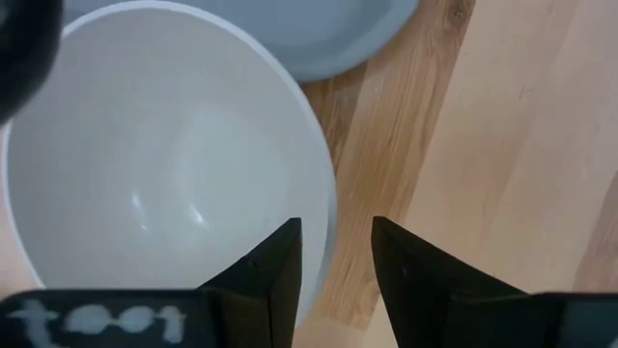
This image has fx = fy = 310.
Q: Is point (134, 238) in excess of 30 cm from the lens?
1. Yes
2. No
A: 2. No
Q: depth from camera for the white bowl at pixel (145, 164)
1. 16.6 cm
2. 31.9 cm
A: 1. 16.6 cm
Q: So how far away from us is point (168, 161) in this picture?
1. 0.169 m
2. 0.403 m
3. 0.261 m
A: 1. 0.169 m
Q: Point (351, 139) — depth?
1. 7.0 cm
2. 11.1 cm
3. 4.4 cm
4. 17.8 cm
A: 4. 17.8 cm
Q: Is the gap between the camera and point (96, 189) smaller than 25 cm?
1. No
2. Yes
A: 2. Yes
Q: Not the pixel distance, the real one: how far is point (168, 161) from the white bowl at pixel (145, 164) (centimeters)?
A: 1.2 cm.
